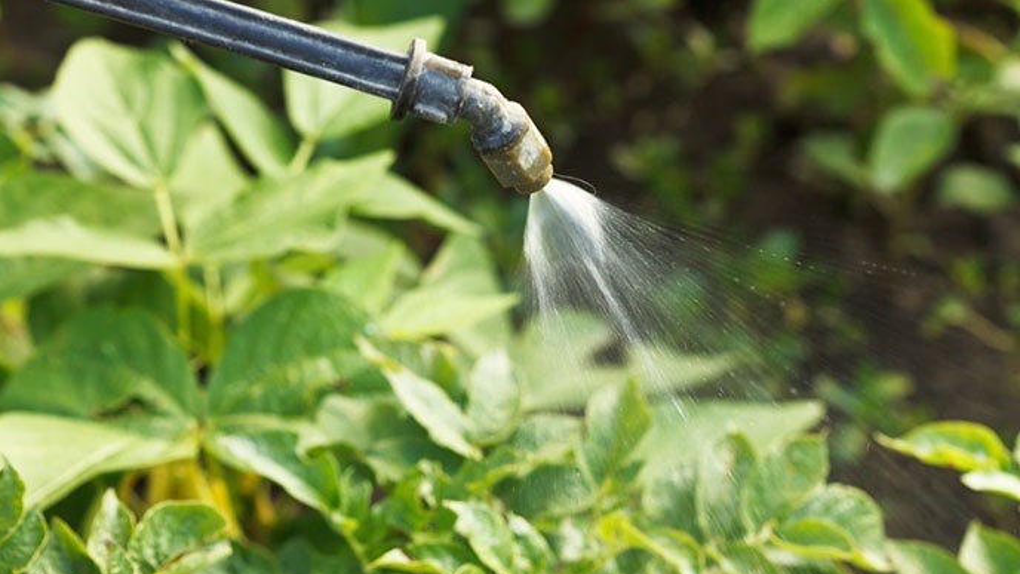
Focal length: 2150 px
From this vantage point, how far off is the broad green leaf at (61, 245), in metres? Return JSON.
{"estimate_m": 0.853}
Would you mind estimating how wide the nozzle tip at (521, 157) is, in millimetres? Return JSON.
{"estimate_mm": 22}
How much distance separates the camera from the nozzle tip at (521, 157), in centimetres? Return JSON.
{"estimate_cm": 66.9}
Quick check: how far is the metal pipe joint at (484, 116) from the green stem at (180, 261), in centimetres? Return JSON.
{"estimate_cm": 24.2}
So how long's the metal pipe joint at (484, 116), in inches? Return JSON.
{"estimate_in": 2.2}
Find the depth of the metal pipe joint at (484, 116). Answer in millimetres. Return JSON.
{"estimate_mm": 658}
